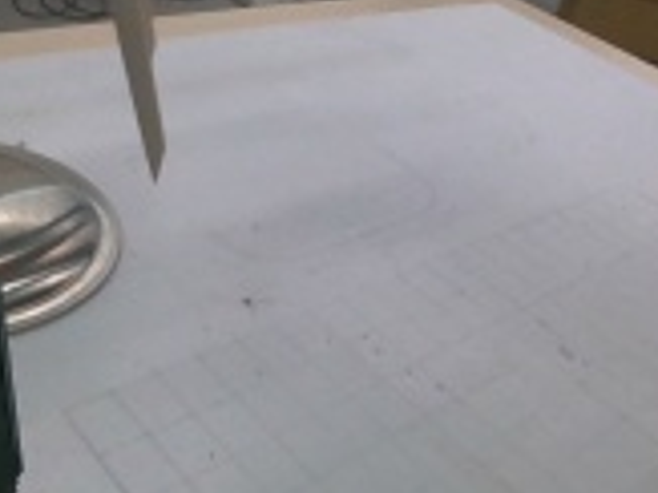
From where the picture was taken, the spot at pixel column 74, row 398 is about 32 cm away.
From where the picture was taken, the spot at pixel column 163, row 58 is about 59 cm away.
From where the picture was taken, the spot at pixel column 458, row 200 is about 51 cm away.
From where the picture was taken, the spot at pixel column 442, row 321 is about 41 cm away.
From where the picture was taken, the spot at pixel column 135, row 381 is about 33 cm away.
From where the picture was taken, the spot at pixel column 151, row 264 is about 40 cm away.
